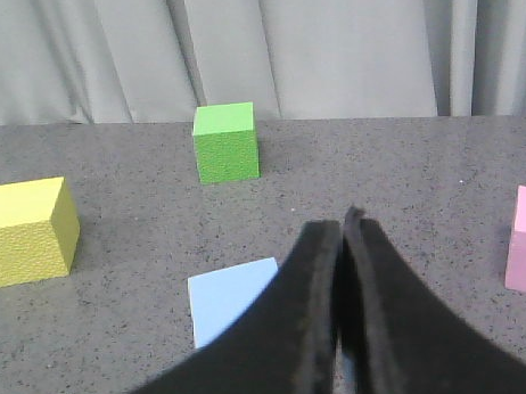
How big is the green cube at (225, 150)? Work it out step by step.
Physical size ≈ 8.0 cm
Edges: (221, 105), (229, 180)
Size in the image = √((229 − 221)² + (180 − 105)²) = 75 px
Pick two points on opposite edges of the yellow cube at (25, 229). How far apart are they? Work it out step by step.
Physical size ≈ 8.4 cm
Edges: (19, 182), (33, 280)
Size in the image = √((33 − 19)² + (280 − 182)²) = 99 px
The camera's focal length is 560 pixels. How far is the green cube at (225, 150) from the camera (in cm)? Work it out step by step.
Depth = focal length × physical size / size in the image = 560 × 8.0 / 75 = 59.7 cm
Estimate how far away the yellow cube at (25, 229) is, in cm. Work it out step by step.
Depth = focal length × physical size / size in the image = 560 × 8.4 / 99 = 47.5 cm
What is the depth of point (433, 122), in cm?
68.4
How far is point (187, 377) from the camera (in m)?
0.062
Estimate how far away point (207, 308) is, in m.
0.358
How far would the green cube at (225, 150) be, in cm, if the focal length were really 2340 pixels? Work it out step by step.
Depth = focal length × physical size / size in the image = 2340 × 8.0 / 75 = 249.6 cm
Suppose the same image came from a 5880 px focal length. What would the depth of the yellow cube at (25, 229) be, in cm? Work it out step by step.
Depth = focal length × physical size / size in the image = 5880 × 8.4 / 99 = 498.9 cm
